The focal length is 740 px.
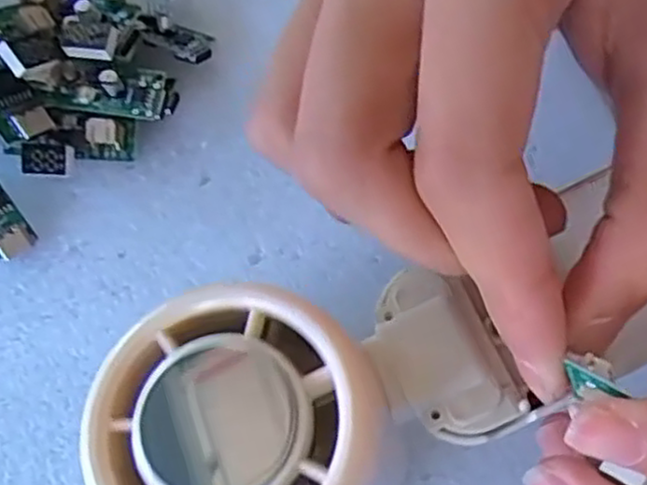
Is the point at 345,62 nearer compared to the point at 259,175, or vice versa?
the point at 345,62

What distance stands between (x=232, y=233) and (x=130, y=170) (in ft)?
0.11

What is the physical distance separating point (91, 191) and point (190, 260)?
0.04 m

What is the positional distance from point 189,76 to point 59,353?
0.280 feet

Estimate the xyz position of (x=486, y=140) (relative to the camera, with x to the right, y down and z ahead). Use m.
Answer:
(0.026, -0.016, 0.116)

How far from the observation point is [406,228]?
0.431 feet

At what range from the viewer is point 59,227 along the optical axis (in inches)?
8.46

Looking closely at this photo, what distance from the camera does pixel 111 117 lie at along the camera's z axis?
8.39 inches

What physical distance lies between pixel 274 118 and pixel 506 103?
45mm

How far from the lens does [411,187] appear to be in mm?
128

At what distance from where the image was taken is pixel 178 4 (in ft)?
0.75

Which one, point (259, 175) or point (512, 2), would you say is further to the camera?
point (259, 175)

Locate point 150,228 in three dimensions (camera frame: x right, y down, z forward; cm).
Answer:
(-4.6, -0.3, 21.1)

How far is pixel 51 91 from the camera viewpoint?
0.22 m

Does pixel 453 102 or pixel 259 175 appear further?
pixel 259 175

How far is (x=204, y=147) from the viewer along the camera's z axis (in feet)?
0.72

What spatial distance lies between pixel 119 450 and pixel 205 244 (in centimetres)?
7.7

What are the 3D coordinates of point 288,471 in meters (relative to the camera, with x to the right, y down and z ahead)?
(-0.006, 0.041, 0.131)

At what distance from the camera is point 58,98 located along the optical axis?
0.714ft

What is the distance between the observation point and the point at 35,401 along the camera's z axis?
0.655 feet

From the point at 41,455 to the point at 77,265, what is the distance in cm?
5.1
